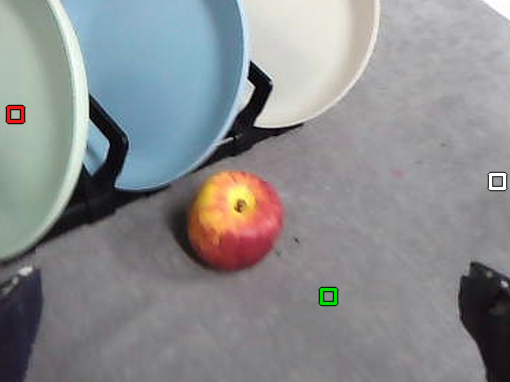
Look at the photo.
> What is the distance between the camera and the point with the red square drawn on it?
42.1 cm
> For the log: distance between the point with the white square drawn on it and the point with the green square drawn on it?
28.1 cm
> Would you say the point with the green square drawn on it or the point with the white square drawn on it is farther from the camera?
The point with the white square drawn on it
